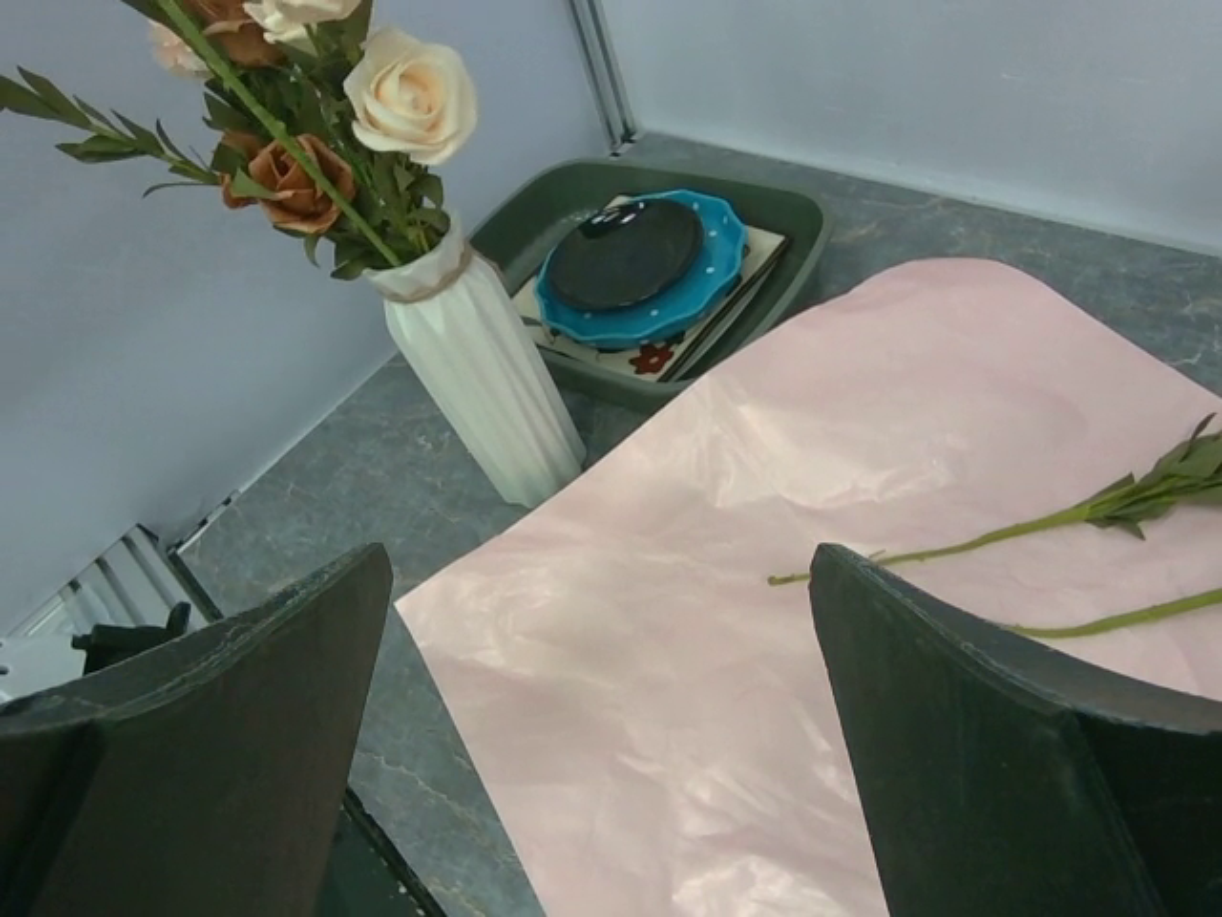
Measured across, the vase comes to 3.1 inches.
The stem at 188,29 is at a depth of 11.5 inches.
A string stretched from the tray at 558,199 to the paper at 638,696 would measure 21.5 inches.
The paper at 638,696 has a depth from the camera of 19.1 inches.
